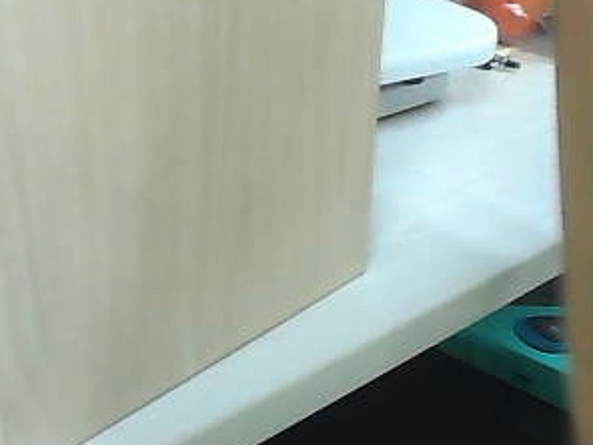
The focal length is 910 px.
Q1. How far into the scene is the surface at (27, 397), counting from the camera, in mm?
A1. The depth is 309 millimetres.

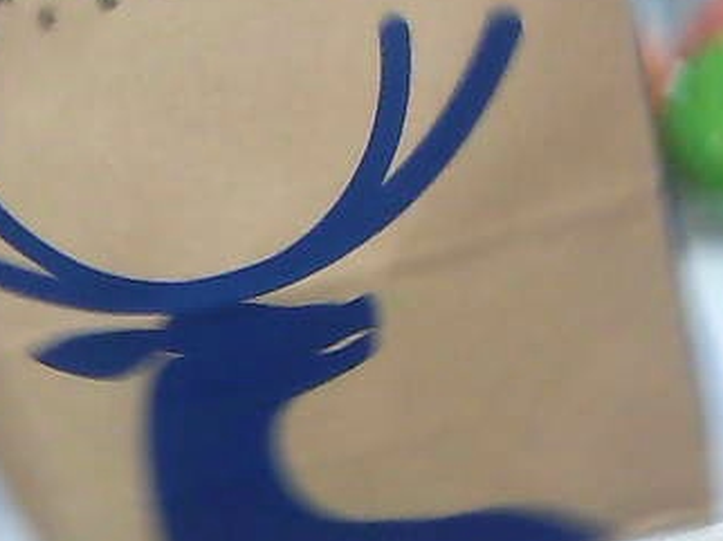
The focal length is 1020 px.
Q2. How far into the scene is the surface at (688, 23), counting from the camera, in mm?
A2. The depth is 435 millimetres.

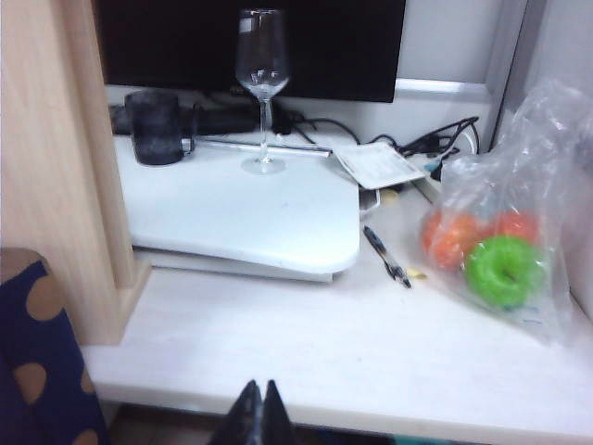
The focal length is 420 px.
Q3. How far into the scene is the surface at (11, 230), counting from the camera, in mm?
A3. The depth is 360 millimetres.

